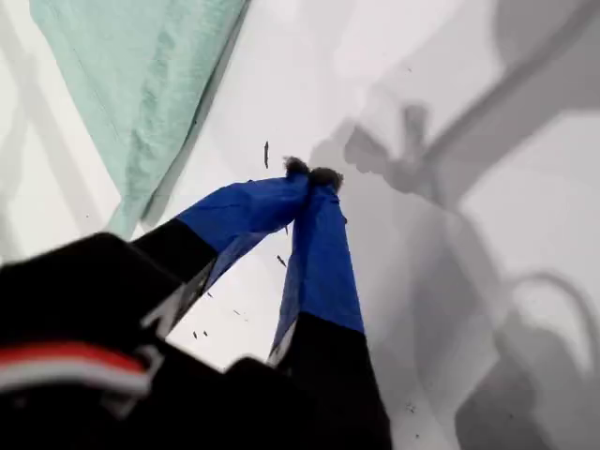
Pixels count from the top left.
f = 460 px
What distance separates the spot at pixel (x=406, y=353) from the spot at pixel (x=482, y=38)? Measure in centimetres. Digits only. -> 10.8
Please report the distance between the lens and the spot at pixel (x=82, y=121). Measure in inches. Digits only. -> 11.2
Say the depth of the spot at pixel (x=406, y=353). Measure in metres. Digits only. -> 0.170
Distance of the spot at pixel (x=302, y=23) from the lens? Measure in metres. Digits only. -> 0.160
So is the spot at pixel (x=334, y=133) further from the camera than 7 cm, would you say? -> Yes
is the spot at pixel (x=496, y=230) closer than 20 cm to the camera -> Yes
